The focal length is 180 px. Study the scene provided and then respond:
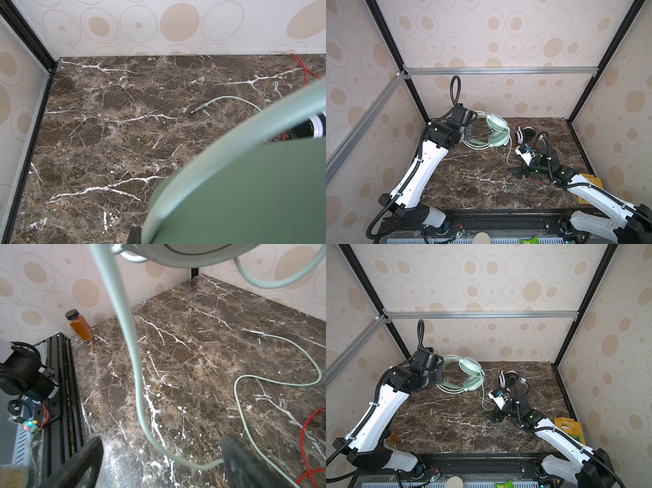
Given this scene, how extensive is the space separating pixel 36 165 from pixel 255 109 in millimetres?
606

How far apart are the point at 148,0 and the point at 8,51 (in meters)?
0.393

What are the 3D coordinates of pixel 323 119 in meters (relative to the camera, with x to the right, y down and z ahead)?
(0.327, -0.002, 0.403)

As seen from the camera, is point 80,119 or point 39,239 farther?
point 80,119

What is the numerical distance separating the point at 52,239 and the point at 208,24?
2.102 feet

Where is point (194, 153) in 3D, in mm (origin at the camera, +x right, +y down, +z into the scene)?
(79, 77, 465)

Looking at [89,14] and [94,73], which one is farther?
[94,73]

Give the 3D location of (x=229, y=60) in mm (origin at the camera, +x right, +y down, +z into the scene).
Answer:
(197, -172, 583)

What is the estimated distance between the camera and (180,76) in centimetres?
56.1

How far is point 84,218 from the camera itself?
39.7 centimetres

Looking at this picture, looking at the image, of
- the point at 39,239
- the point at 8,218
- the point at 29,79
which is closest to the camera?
the point at 39,239

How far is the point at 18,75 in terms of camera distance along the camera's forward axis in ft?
1.613

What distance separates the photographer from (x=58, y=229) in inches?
15.20

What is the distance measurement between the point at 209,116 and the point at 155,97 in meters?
0.159

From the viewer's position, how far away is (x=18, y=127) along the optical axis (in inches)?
19.07

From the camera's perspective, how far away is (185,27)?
522 millimetres

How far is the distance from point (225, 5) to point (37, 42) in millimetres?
535

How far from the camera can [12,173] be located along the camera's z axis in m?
0.458

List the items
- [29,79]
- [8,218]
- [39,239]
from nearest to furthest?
[39,239], [8,218], [29,79]

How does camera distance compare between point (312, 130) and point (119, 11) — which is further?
point (119, 11)

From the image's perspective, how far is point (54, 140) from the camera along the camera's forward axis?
473 millimetres

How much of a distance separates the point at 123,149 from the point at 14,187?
1.088 ft

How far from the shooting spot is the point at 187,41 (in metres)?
0.560
